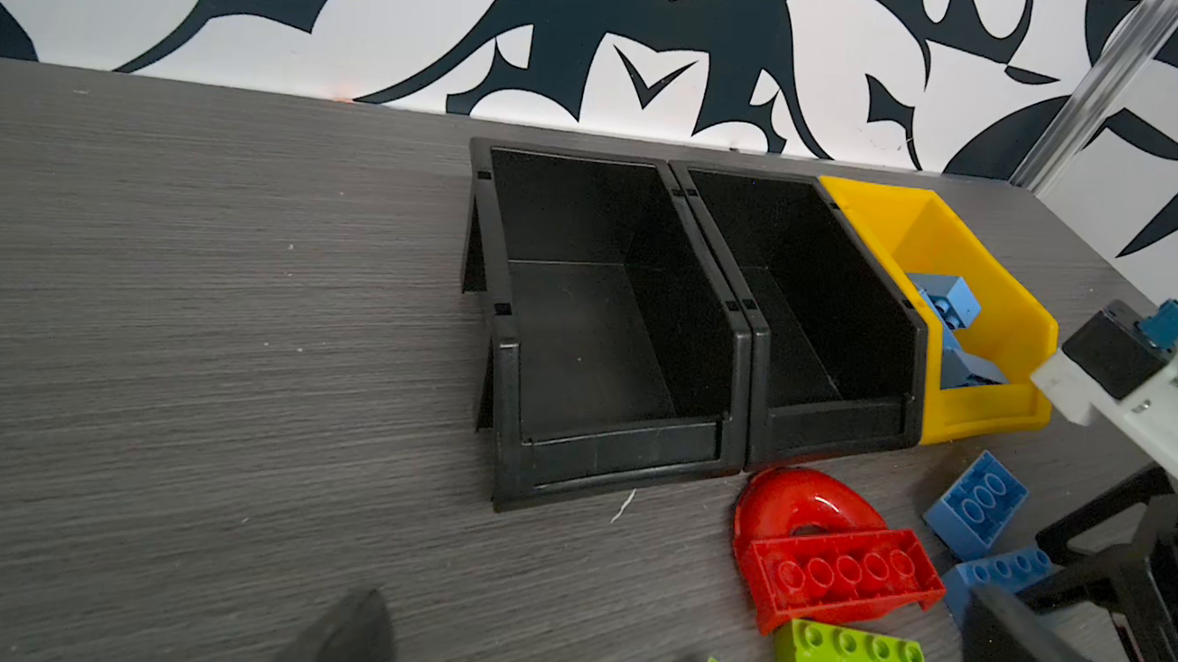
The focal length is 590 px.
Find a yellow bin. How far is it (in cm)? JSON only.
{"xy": [921, 239], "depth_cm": 47.8}
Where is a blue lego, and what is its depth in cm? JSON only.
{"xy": [985, 496], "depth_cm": 34.2}
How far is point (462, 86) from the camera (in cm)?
51.3
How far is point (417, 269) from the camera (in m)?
0.363
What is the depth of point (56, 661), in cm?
19.5
